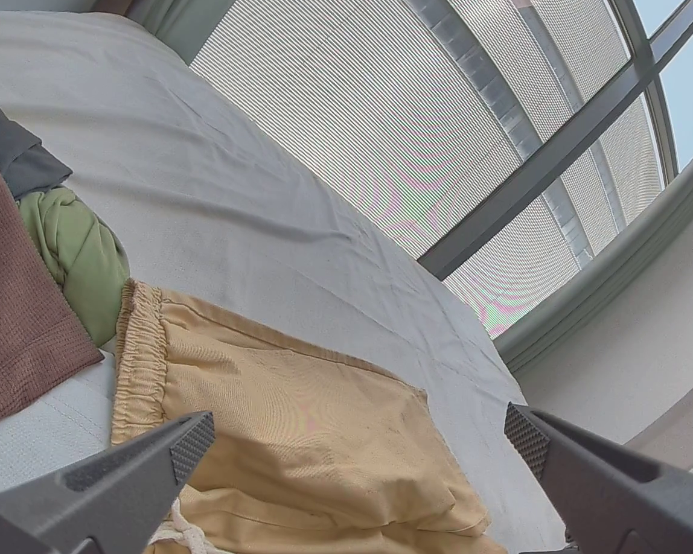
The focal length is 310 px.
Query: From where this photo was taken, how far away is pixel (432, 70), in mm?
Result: 1012 millimetres
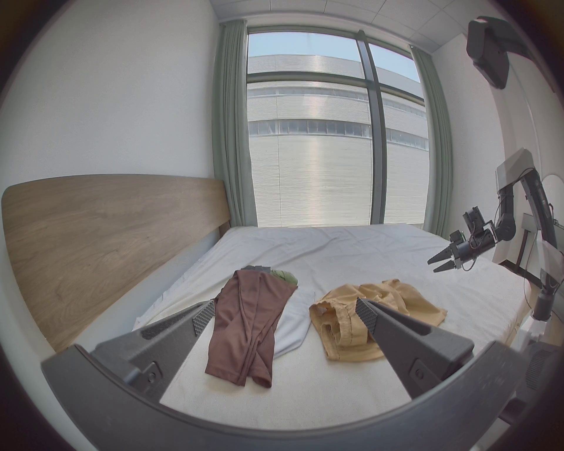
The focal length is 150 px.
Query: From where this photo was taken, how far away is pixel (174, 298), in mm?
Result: 472 millimetres
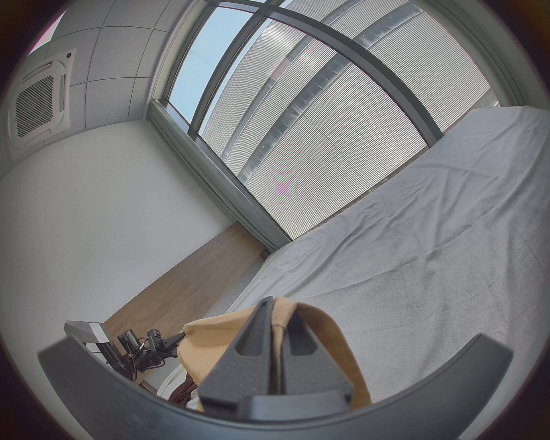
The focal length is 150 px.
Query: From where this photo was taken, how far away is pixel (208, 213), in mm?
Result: 1400 millimetres
